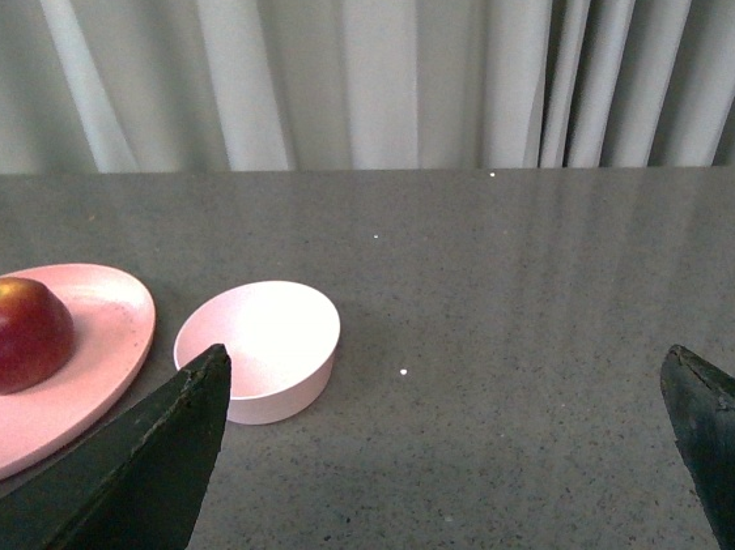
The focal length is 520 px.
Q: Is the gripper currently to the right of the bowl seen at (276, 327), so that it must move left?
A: Yes.
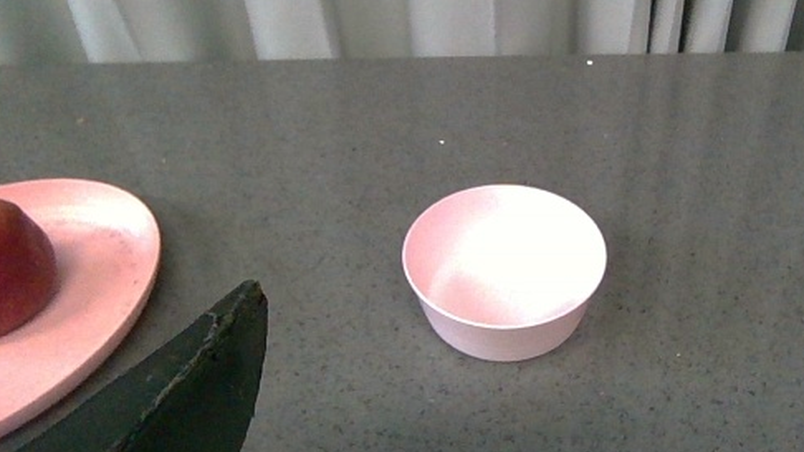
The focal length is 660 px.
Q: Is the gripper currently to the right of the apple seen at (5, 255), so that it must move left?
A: Yes.
